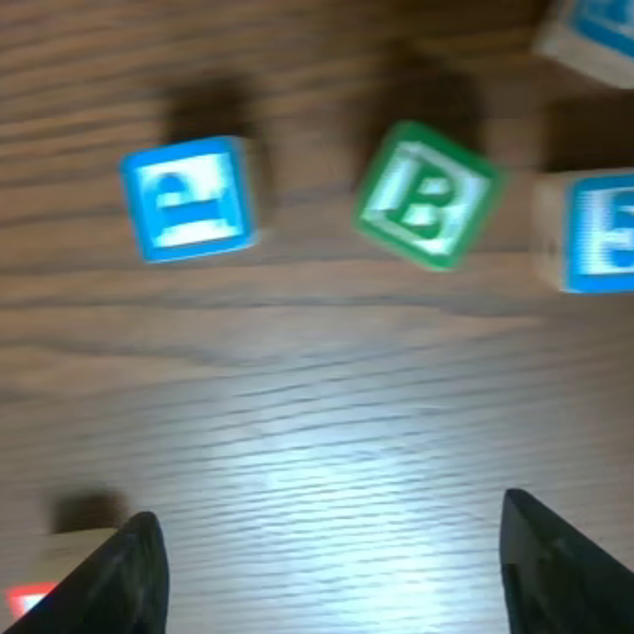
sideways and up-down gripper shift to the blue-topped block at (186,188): left 34 mm and up 40 mm
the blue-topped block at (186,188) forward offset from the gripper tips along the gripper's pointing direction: 88 mm
